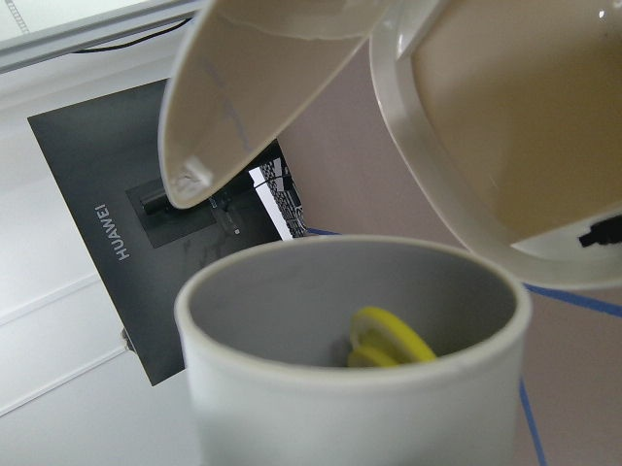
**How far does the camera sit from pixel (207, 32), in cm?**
9.7

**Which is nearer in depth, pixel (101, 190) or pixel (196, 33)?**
pixel (196, 33)

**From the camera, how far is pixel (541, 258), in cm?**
16.6

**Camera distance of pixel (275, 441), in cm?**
8.1

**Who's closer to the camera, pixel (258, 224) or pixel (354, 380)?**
pixel (354, 380)

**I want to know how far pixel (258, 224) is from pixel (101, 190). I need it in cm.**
28.4

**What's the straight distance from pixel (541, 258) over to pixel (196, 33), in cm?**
14.2

